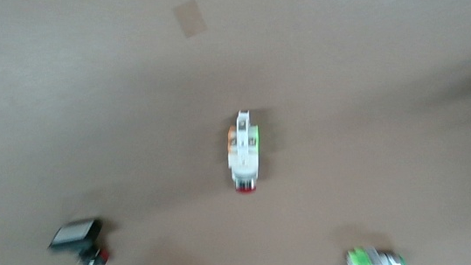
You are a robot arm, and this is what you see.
### In this image, is the red button narrower than 20mm? Reply YES or NO.
NO.

### What length does the red button have? Answer in millimeters. Roughly is fine. Answer in a sentence.
My estimate is 84mm.

### What depth does the camera see the white cap at? Answer in millimeters. Roughly is fine. Tell me briefly.
379mm.

